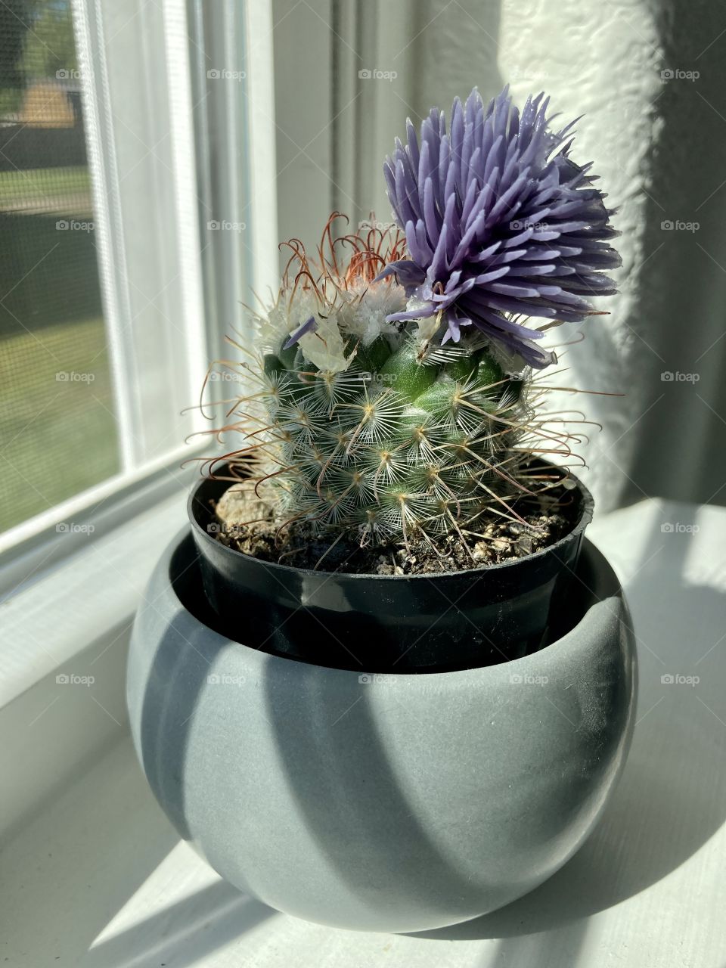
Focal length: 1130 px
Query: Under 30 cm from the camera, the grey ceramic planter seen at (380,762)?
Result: yes
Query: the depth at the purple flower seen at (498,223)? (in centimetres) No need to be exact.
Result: 22
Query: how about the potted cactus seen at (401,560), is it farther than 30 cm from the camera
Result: no
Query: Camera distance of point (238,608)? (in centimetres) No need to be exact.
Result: 25
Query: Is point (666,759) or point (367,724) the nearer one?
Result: point (367,724)
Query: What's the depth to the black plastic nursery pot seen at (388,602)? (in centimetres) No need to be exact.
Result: 23
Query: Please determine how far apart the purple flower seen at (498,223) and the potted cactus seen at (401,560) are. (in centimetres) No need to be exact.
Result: 7
